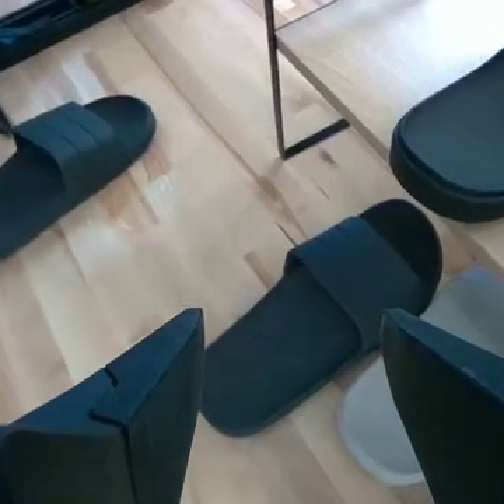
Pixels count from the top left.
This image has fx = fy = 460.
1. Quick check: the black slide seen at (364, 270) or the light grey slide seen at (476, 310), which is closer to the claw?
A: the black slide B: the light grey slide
A
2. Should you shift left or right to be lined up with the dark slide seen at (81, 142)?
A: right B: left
B
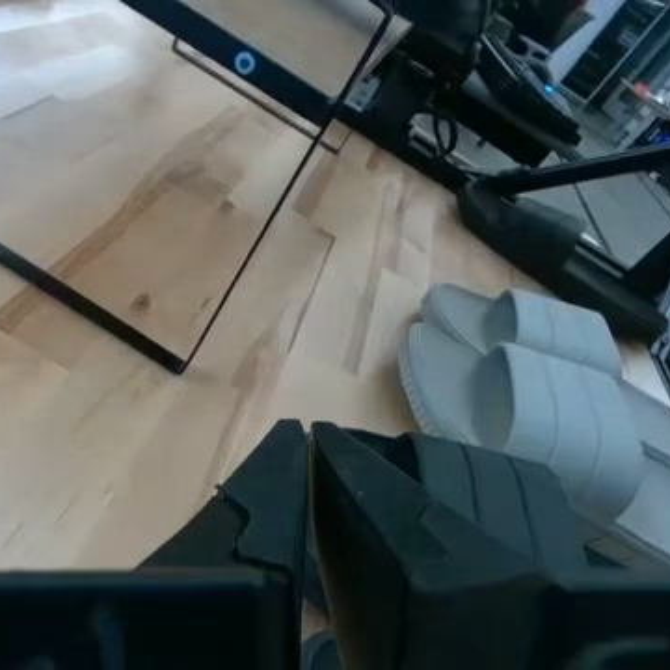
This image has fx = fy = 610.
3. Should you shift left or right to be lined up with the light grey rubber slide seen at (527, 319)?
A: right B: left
A
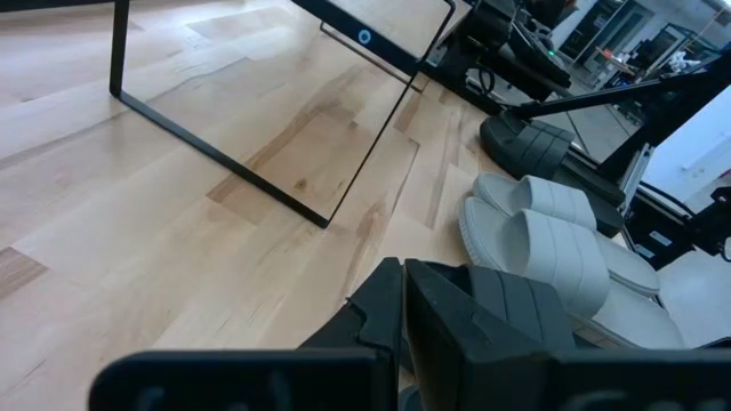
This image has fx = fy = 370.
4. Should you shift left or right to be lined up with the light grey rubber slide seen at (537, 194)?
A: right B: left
A
